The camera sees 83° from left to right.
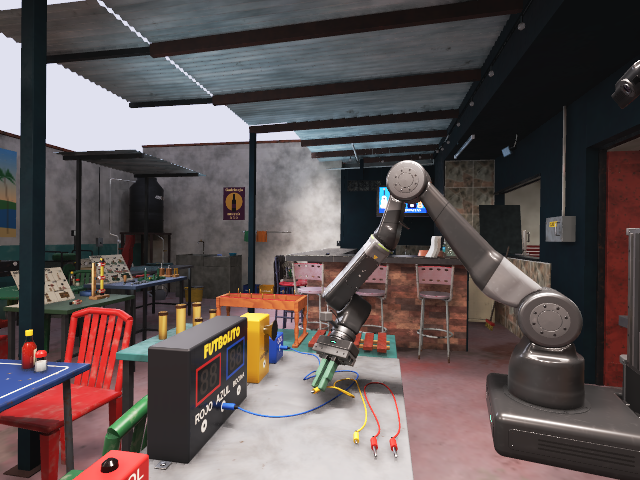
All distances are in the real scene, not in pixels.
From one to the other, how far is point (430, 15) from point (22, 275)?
304.0 cm

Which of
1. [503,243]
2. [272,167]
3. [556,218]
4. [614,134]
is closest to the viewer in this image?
[614,134]

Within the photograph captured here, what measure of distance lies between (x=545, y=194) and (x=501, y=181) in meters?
1.598

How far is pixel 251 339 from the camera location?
107.7 centimetres

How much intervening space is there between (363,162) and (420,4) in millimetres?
4735

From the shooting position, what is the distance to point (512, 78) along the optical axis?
9.650ft

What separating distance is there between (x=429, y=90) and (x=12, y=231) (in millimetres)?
6223

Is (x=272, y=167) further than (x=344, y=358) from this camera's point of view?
Yes

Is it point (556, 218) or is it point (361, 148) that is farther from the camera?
point (361, 148)

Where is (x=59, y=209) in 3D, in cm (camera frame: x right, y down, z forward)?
(-448.6, -52.5, 624.7)

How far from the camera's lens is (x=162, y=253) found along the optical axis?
309.52 inches

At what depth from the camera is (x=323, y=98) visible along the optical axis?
4.245m

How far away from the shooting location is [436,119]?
475.4 centimetres

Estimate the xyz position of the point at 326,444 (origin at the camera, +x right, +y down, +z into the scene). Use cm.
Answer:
(1.4, 43.1, 76.5)

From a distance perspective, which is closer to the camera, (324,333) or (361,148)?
(324,333)

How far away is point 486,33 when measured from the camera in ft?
9.790

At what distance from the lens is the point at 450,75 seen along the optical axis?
361.4 cm

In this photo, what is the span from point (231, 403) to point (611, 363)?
11.785ft

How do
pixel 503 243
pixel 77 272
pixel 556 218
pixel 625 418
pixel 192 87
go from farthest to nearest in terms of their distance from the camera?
1. pixel 503 243
2. pixel 77 272
3. pixel 192 87
4. pixel 556 218
5. pixel 625 418

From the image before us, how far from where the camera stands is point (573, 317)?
737mm

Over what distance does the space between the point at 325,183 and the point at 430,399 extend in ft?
17.722

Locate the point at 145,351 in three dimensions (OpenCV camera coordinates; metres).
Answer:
(-0.750, 0.479, 1.560)

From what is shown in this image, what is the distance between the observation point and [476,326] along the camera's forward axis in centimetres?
528.4
